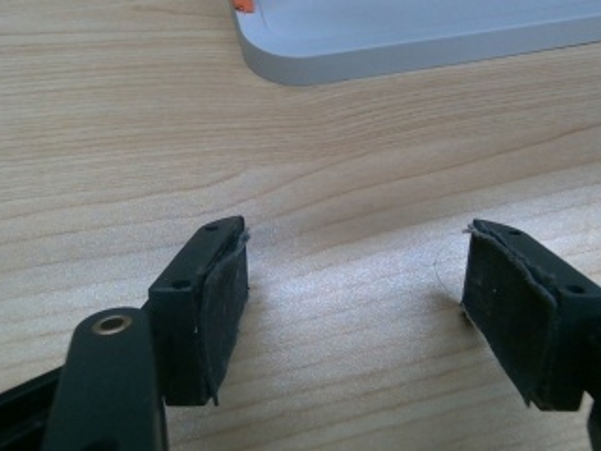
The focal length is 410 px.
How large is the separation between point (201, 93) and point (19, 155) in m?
0.062

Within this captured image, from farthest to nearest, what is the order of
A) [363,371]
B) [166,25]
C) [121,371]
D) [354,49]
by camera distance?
[166,25], [354,49], [363,371], [121,371]

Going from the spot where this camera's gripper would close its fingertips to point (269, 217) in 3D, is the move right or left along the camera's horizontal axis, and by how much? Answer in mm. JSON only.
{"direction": "left", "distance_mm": 23}

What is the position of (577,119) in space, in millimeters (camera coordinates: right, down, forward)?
(100, -38, 142)

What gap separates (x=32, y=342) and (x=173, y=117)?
0.080 m

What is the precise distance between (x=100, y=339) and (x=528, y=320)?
2.77 inches

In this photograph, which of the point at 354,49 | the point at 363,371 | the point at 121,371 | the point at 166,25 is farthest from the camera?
the point at 166,25

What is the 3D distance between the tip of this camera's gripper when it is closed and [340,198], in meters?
0.020

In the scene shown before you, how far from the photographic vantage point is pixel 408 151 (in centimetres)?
13.4

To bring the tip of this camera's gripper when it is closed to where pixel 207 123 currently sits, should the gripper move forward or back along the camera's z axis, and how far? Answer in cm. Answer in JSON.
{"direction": "forward", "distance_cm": 2.8}

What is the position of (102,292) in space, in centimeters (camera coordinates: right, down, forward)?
(-5.2, 1.8, 11.0)

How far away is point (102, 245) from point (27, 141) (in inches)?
2.00

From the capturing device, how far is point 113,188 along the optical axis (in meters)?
0.127

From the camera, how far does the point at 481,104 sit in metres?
0.145

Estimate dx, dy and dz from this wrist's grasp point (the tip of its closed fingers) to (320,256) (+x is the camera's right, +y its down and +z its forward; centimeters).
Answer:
(-0.9, 0.1, 0.2)

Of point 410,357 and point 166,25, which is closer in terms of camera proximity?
point 410,357

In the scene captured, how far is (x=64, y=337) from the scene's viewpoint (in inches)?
4.10

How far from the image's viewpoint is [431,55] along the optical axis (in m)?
0.151

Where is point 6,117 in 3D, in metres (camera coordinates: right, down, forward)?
(-0.100, -0.037, 0.142)

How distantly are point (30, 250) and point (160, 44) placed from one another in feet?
0.303

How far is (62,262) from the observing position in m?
0.115

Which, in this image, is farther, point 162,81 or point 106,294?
point 162,81

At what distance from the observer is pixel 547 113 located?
14.3 cm

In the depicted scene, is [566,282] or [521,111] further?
[521,111]

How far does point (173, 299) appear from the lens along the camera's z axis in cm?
6.7

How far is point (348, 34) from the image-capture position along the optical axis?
15.0 cm

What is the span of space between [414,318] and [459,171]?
53mm
